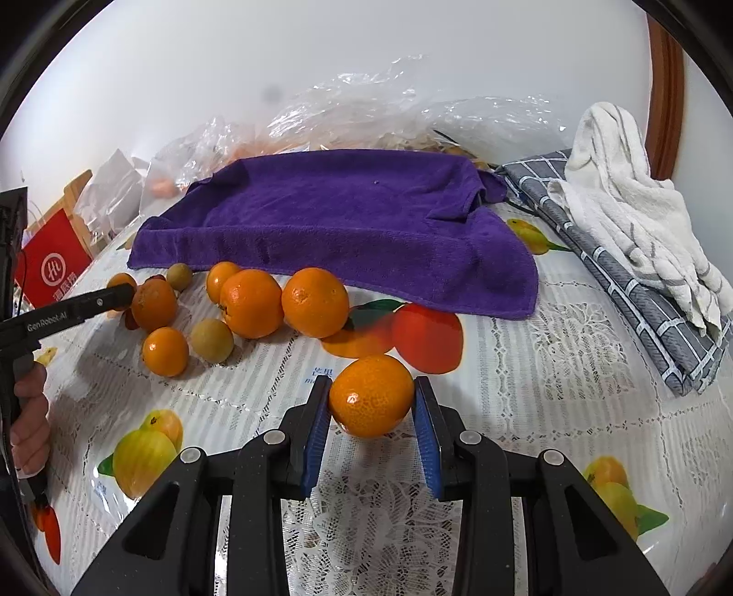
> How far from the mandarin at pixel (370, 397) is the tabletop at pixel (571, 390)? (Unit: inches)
4.7 inches
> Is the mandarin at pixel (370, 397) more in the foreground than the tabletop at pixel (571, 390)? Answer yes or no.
Yes
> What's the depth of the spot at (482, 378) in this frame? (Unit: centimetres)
13.9 centimetres
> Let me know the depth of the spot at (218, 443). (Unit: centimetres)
11.8 centimetres
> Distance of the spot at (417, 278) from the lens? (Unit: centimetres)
17.2 centimetres
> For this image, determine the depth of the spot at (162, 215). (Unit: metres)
0.240 metres
